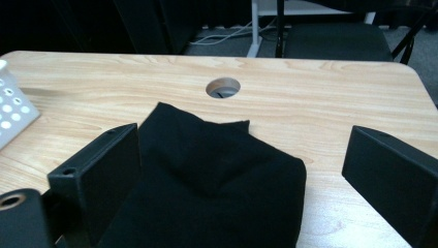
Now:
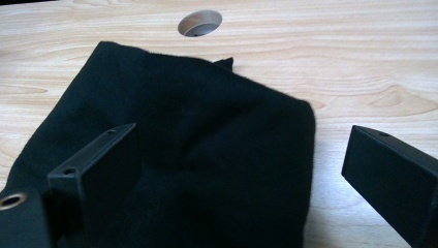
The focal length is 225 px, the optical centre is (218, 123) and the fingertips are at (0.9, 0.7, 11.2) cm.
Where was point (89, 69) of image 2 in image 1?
[154, 122]
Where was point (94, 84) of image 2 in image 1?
[159, 134]
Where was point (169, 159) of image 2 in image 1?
[209, 191]
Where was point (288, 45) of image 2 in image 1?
[289, 114]
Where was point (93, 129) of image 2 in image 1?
[155, 165]
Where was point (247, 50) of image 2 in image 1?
[259, 113]
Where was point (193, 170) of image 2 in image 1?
[225, 199]
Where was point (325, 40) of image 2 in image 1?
[316, 113]
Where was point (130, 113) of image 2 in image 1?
[186, 158]
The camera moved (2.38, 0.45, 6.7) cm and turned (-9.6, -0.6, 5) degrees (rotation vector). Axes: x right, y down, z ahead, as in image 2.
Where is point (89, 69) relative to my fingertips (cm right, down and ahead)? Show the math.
In image 1: (154, 122)
Lens distortion: small
With the camera's turn undone = (154, 122) rotated by (9.6, 0.6, -5) degrees = (154, 90)
Parallax in x = 154 − 89 = 65 px
Pixels from centre = 154 − 218 = -64 px
Depth = (focal length × move right − pixels from centre × move ahead) / parallax = (225 × 2.38 − (-64) × 6.7) / 65 = (535.5 − (-428.8)) / 65 = 964.3 / 65 = 14.8 cm
Right of the camera = (x − centre x) × depth / focal length = (89 − 218) × 14.8 / 225 = -8.5 cm
Down from the camera = (y − centre y) × depth / focal length = (69 − 123) × 14.8 / 225 = -3.6 cm
From the fingertips = (right, down, depth) − fingertips = (-8.5, -3.6, 14.8) − (0.9, 0.7, 11.2) = (-9.4, -4.3, 3.6) cm
If I closed now, would that point be between the fingertips? no
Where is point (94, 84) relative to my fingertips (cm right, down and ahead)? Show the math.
In image 1: (159, 134)
Lens distortion: small
With the camera's turn undone = (159, 134) rotated by (9.6, 0.6, -5) degrees = (161, 101)
Parallax in x = 161 − 94 = 67 px
Pixels from centre = 161 − 218 = -57 px
Depth = (focal length × move right − pixels from centre × move ahead) / parallax = (225 × 2.38 − (-57) × 6.7) / 67 = (535.5 − (-381.9)) / 67 = 917.4 / 67 = 13.7 cm
Right of the camera = (x − centre x) × depth / focal length = (94 − 218) × 13.7 / 225 = -7.6 cm
Down from the camera = (y − centre y) × depth / focal length = (84 − 123) × 13.7 / 225 = -2.4 cm
From the fingertips = (right, down, depth) − fingertips = (-7.6, -2.4, 13.7) − (0.9, 0.7, 11.2) = (-8.5, -3.1, 2.5) cm
If I closed now, would that point be between the fingertips? no
